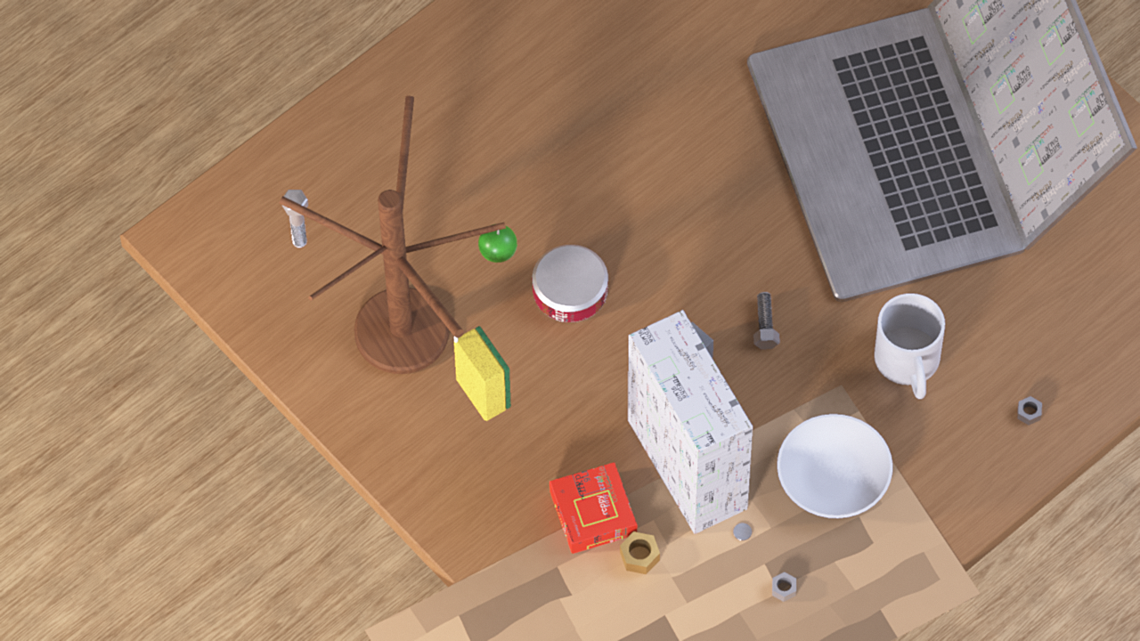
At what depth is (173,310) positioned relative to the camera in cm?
583.1

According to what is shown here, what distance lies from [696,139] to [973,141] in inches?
12.49

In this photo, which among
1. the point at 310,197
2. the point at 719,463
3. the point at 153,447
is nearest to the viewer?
the point at 719,463

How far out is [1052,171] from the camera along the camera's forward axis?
4.972 m

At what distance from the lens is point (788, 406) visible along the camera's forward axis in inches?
194.12

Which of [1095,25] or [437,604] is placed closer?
[437,604]

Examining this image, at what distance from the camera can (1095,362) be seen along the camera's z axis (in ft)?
16.248

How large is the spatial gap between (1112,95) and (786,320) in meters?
0.443

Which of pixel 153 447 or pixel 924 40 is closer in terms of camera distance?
pixel 924 40

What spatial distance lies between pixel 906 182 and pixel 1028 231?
15.2 cm

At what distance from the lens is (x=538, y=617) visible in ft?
15.793

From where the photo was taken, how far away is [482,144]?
509.0cm

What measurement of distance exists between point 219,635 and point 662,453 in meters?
0.984

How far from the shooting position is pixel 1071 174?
16.223 feet

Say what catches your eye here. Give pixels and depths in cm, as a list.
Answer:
- bolt (765,323): 495.7 cm
- mug (909,340): 496.3 cm

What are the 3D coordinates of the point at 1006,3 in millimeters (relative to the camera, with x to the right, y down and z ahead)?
(498, -362, 5043)

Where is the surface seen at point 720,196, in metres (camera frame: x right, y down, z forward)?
(0.172, -0.142, 5.055)

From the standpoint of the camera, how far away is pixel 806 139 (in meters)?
5.075
